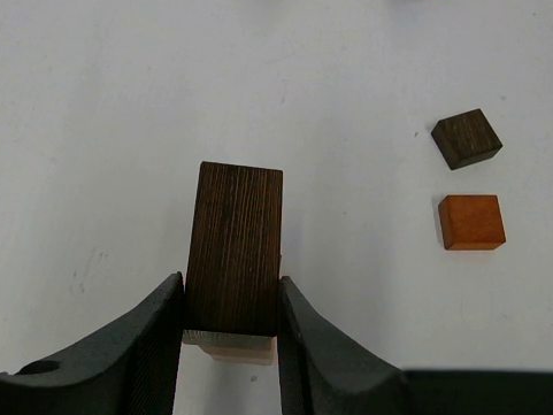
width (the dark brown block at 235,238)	0.029 m
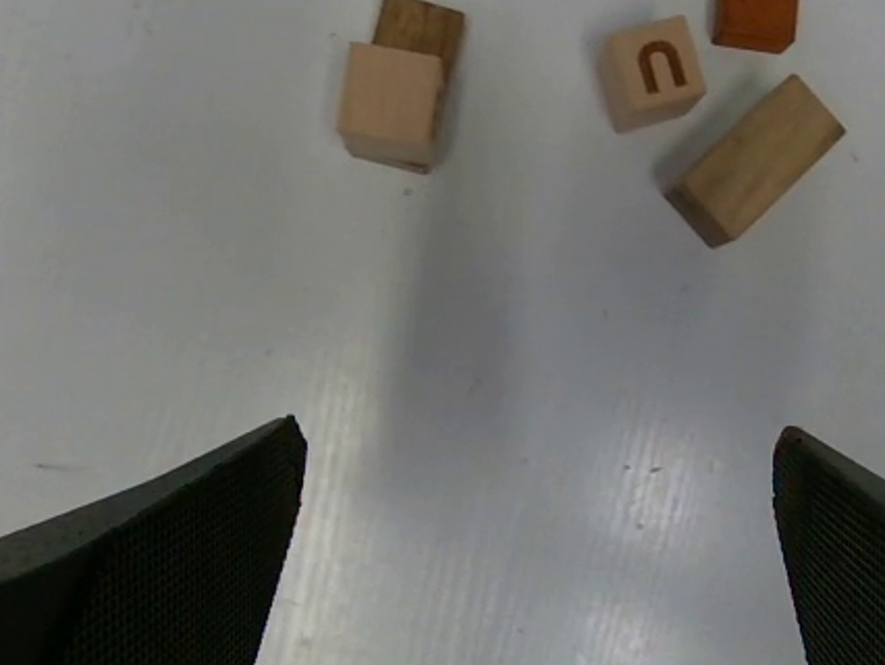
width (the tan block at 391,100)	0.031 m
